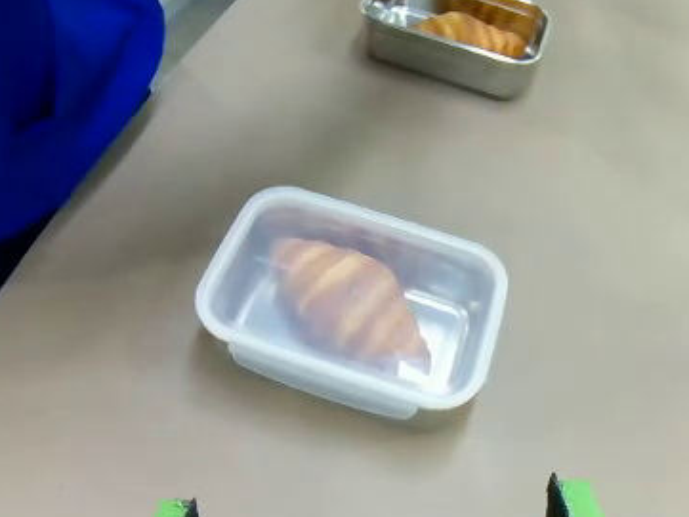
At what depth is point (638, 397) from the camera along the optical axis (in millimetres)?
482

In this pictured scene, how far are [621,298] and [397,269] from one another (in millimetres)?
191

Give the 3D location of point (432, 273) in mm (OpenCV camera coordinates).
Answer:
(64, 11, 503)

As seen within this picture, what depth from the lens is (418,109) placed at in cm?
65.5

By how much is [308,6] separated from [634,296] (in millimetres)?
475

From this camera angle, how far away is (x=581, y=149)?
64.5 cm

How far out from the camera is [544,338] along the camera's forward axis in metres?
0.508

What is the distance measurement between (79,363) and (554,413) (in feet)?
1.117

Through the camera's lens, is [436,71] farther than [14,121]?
Yes

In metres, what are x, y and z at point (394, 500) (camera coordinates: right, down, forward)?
(0.031, 0.154, 0.423)

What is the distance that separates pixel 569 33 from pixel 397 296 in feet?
1.563

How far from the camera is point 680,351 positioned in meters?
0.510

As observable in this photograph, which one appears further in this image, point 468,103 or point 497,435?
point 468,103

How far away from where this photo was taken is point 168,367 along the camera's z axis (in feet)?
1.535

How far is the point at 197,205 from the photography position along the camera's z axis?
560 millimetres

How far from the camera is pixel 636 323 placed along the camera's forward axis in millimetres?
524

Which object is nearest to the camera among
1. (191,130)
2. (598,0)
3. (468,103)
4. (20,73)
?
(20,73)
